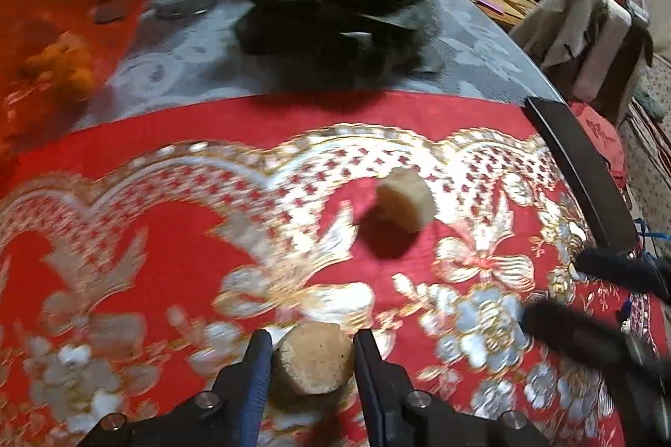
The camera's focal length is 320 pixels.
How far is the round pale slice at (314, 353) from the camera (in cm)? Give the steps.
Actual size ≈ 2.7 cm
Opposite edges: (313, 321), (317, 394)
Size in the image = √((317 - 313)² + (394 - 321)²) = 73 px
Distance from the camera = focal length · actual size / size in the image = 320 · 2.7 / 73 = 11.8 cm
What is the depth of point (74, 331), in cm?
12.5
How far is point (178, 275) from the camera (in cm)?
14.1
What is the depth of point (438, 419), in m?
0.07
